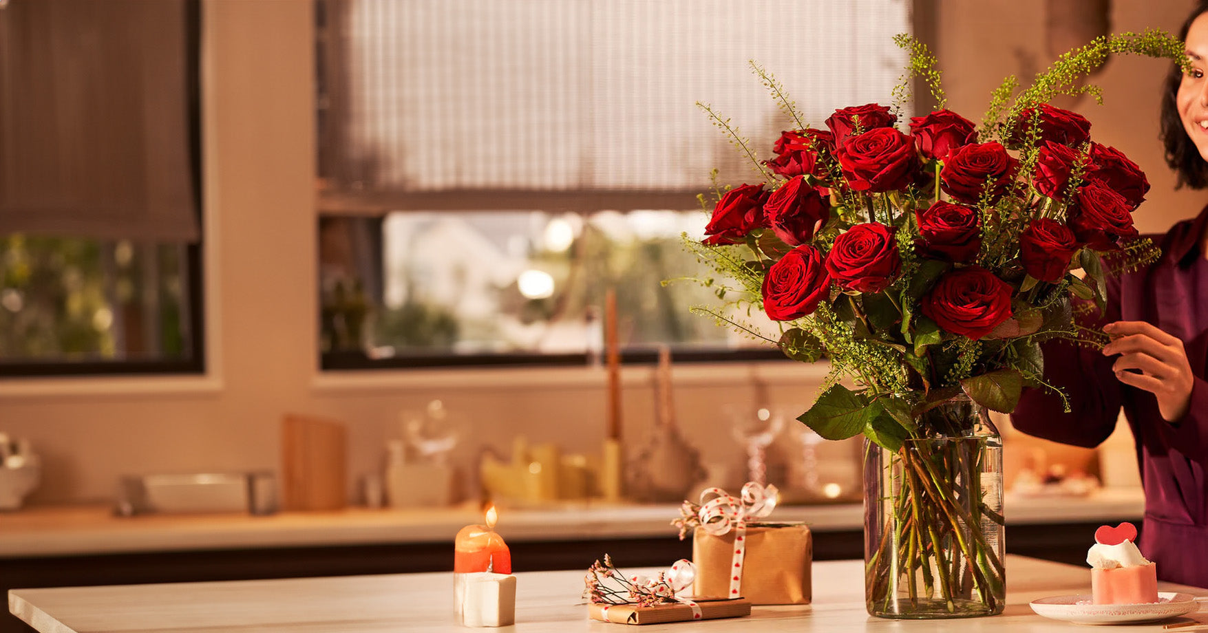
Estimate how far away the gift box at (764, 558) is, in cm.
359.6
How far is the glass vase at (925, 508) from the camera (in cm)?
346.1
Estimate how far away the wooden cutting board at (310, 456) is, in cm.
580.1
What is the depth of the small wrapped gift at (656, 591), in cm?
353.1
